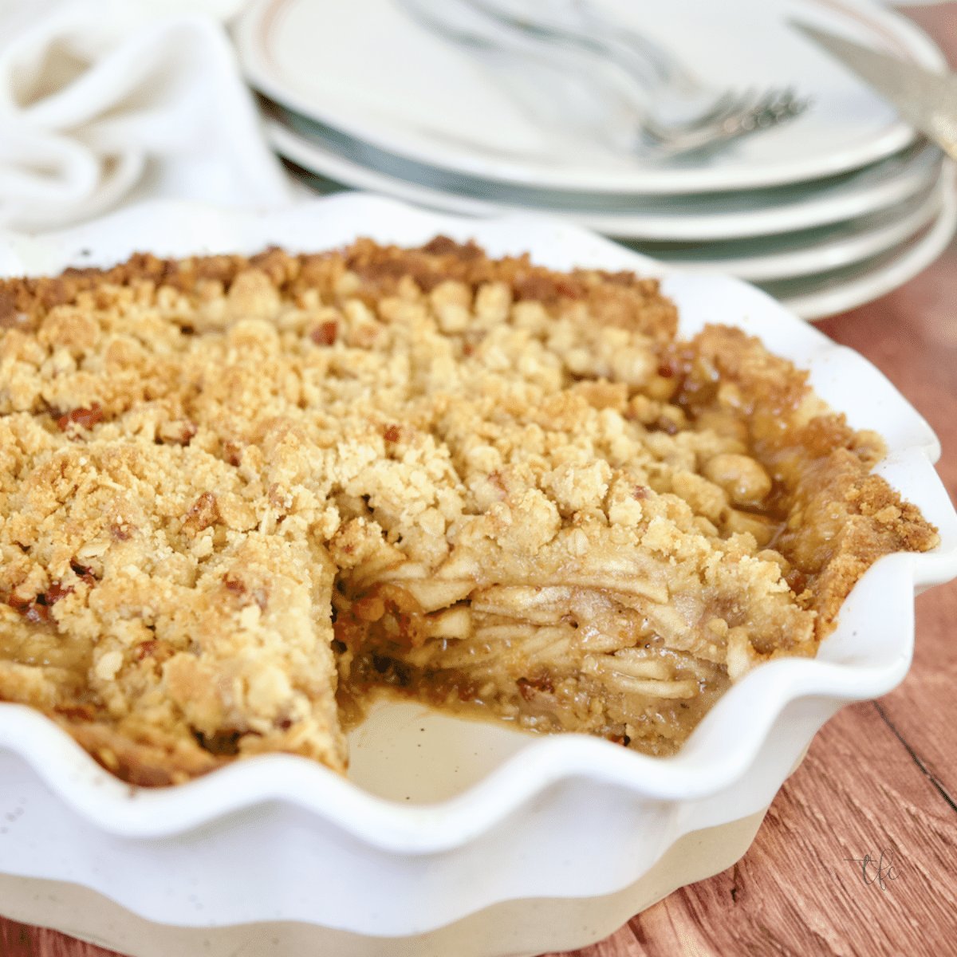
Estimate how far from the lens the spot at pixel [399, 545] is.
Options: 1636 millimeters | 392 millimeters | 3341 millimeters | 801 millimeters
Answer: 392 millimeters
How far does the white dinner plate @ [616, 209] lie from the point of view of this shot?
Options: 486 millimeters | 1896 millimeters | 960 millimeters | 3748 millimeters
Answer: 486 millimeters
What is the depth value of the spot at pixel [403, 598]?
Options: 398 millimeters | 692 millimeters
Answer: 398 millimeters
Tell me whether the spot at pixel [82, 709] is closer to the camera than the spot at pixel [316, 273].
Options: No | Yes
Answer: Yes
